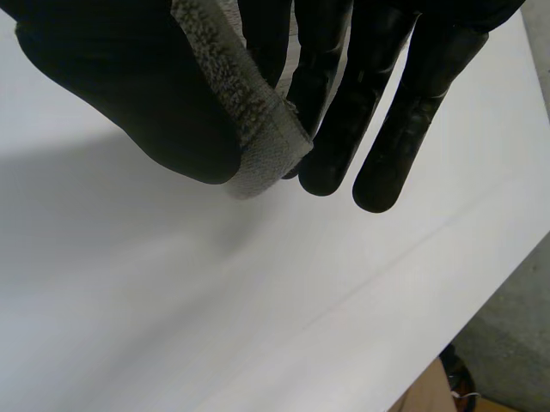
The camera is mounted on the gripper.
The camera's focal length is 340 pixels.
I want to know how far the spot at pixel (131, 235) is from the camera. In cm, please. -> 20.8
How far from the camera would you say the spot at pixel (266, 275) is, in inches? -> 10.2
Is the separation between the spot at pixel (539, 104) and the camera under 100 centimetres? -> Yes.
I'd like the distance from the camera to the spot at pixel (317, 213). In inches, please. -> 11.6
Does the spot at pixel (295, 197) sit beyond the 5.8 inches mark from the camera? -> Yes.
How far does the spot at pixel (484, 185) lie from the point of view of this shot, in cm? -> 45.4
